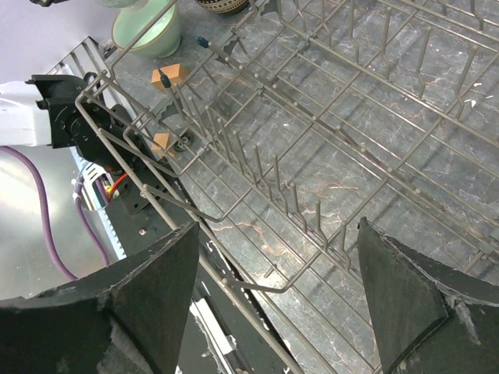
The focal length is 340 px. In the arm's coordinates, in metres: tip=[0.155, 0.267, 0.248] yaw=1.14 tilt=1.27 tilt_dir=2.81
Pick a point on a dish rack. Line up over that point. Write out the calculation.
Dish rack: pixel (414, 114)
Going straight down, the gripper lands at: (352, 282)
Error right in the image: about 0.087 m
Error up in the image: about 0.187 m
Image right, in the arm's axes = (cos(yaw), sin(yaw)) = (cos(1.14), sin(1.14)) = (0.418, 0.909)
Image up, in the arm's axes = (-sin(yaw), cos(yaw)) = (-0.909, 0.418)
Move = error right * image right + error up * image up = 0.087 * (0.418, 0.909) + 0.187 * (-0.909, 0.418) = (-0.134, 0.157) m
Goal = tip + move = (0.155, 0.267) + (-0.134, 0.157) = (0.021, 0.424) m
Length of the move = sqrt((-0.134)^2 + 0.157^2) = 0.206 m
Lined up before moving (within 0.02 m)? 0.206 >= 0.02, so no
